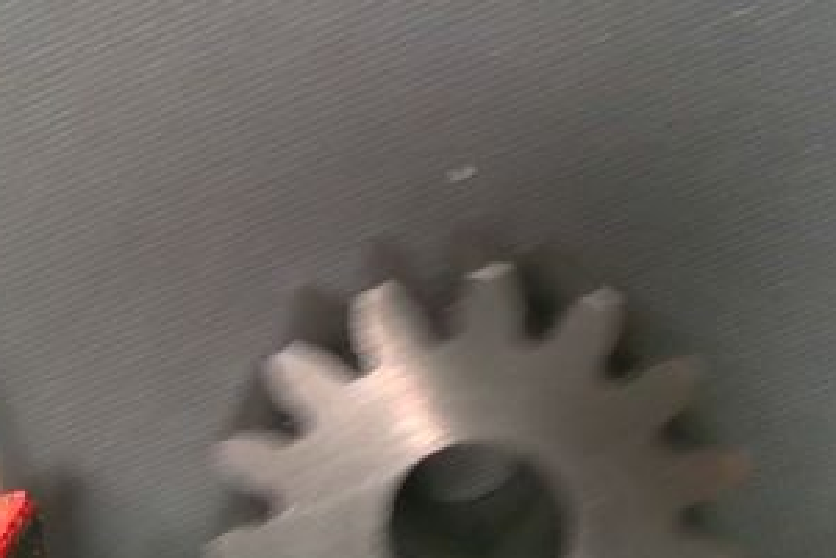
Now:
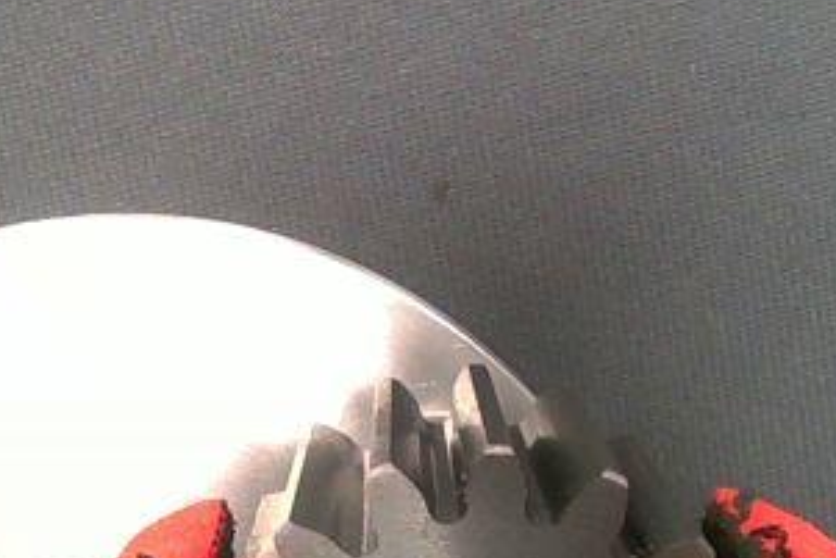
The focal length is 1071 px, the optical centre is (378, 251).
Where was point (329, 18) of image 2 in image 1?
out of view
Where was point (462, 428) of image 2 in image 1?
on the gripper
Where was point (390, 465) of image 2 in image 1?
moved
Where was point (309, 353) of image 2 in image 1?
out of view
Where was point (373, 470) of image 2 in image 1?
moved
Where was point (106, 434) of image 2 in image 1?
out of view
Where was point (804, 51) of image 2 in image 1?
out of view
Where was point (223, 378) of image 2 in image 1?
out of view
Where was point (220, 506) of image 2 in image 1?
on the gripper
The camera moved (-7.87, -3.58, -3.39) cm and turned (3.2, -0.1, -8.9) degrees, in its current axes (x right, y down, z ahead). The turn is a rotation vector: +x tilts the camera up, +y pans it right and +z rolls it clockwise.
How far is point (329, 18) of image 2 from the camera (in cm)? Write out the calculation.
Match in image 1: out of view, so can't triangulate
Estimated depth ≈ 13.1 cm
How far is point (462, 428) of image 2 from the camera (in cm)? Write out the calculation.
Match in image 1: it moves with the camera, so can't triangulate
Estimated depth ≈ 8.9 cm
